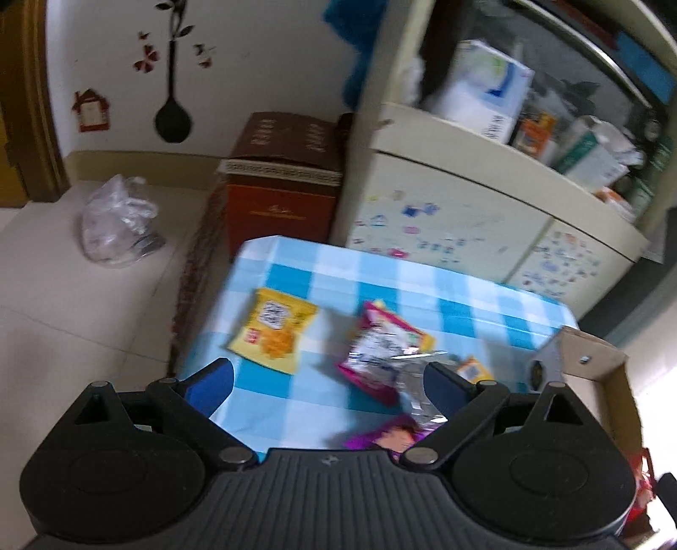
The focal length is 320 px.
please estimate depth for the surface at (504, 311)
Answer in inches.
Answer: 16.1 inches
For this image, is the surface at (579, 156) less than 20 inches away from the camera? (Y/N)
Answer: Y
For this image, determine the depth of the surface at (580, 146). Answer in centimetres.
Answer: 27.1 centimetres
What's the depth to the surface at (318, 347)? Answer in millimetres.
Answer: 321 millimetres
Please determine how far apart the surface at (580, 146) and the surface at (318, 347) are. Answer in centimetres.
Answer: 41.1 centimetres
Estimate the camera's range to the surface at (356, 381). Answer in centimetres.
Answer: 28.8 centimetres
